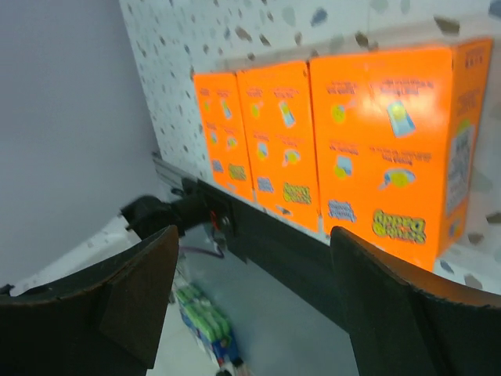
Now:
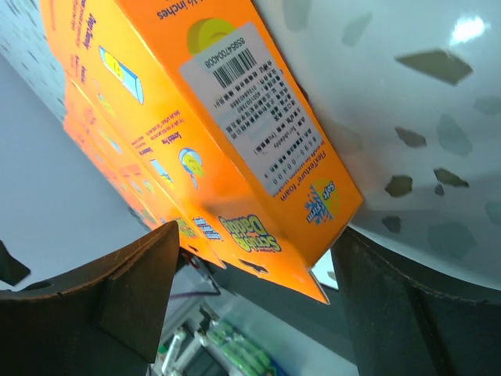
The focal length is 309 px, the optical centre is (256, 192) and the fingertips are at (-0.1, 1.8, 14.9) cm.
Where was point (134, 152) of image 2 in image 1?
[316, 137]
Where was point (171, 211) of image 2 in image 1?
[298, 180]
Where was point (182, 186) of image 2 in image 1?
[359, 182]
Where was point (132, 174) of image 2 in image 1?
[278, 141]
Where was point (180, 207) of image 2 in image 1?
[323, 187]
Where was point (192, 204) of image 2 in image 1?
[350, 193]
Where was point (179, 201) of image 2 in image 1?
[332, 185]
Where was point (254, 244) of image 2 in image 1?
[394, 234]
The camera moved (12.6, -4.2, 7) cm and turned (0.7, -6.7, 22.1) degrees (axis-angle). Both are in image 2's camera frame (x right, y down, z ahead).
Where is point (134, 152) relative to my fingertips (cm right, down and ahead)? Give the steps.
Match in image 1: (316, 137)
Lens distortion: small
With the camera's turn undone = (316, 137) rotated by (-0.7, 6.7, -22.1) degrees = (328, 114)
Shift in x = 328 − 134 = 194 px
Pixels from centre = 328 − 256 = 72 px
Depth = (focal length × move right − pixels from centre × move ahead) / shift = (309 × 12.6 − 72 × 7) / 194 = (3893.4 − 504) / 194 = 3389.4 / 194 = 17.5 cm
Right of the camera = (x − centre x) × depth / focal length = (134 − 256) × 17.5 / 309 = -6.9 cm
Down from the camera = (y − centre y) × depth / focal length = (152 − 192) × 17.5 / 309 = -2.3 cm
Offset = (right, down, depth) − fingertips = (-6.9, -2.3, 17.5) − (-0.1, 1.8, 14.9) = (-6.8, -4.1, 2.6) cm
Between the fingers? no
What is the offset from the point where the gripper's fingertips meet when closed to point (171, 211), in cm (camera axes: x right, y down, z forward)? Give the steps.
Match in image 1: (298, 180)
Lens distortion: small
With the camera's turn undone = (298, 180) rotated by (-0.7, 6.7, -22.1) degrees = (327, 161)
Shift in x = 327 − 171 = 156 px
Pixels from centre = 327 − 256 = 71 px
Depth = (focal length × move right − pixels from centre × move ahead) / shift = (309 × 12.6 − 71 × 7) / 156 = (3893.4 − 497) / 156 = 3396.4 / 156 = 21.8 cm
Right of the camera = (x − centre x) × depth / focal length = (171 − 256) × 21.8 / 309 = -6.0 cm
Down from the camera = (y − centre y) × depth / focal length = (211 − 192) × 21.8 / 309 = 1.3 cm
Offset = (right, down, depth) − fingertips = (-6.0, 1.3, 21.8) − (-0.1, 1.8, 14.9) = (-5.9, -0.5, 6.9) cm
Between the fingers? no
